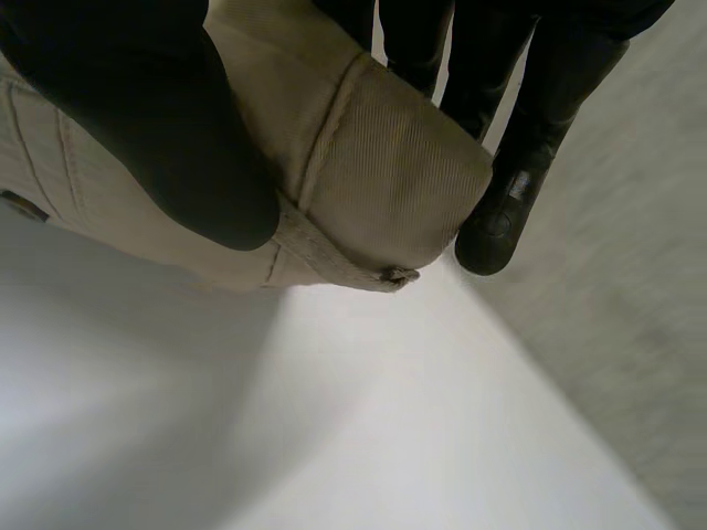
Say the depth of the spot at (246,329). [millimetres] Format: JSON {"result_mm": 334}
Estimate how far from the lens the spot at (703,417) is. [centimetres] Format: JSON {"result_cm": 57.7}
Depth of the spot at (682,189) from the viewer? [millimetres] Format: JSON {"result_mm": 566}
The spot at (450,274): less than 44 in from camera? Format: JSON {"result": true}
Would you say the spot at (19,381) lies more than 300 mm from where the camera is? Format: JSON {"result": false}
